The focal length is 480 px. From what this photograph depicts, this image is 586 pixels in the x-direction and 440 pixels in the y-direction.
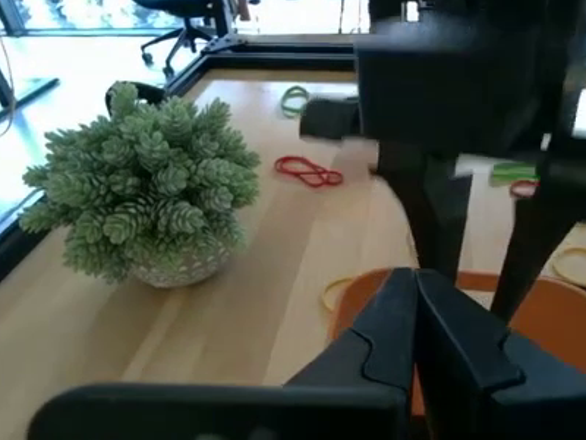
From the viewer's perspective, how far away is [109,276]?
340mm

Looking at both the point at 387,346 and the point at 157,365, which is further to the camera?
the point at 157,365

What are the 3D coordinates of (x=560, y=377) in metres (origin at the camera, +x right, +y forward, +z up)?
(0.034, 0.056, -0.020)

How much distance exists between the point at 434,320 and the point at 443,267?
0.135 metres

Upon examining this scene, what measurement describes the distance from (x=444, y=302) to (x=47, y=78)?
3.867 meters

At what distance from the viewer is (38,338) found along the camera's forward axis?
14.47 inches

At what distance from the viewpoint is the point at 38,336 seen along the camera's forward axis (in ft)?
1.210

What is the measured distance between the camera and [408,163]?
190 mm

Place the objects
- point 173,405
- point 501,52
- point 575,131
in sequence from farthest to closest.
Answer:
point 575,131 > point 501,52 > point 173,405

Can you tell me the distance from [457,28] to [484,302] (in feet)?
0.593

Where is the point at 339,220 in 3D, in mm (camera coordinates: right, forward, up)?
(44, 436, -1)

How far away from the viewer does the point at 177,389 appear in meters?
0.038

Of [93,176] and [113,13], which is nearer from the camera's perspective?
[93,176]

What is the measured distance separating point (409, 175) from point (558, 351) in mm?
153

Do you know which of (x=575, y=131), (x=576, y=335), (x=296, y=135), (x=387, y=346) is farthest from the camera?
(x=296, y=135)

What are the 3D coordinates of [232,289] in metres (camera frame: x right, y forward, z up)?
(-0.046, 0.382, -0.054)

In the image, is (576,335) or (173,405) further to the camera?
(576,335)

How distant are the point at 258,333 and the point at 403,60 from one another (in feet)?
0.832

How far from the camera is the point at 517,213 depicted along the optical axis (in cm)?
17.4

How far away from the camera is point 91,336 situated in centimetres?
36.3

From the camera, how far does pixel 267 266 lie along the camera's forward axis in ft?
1.309

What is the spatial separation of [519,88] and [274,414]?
119 mm

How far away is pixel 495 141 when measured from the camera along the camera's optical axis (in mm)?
134
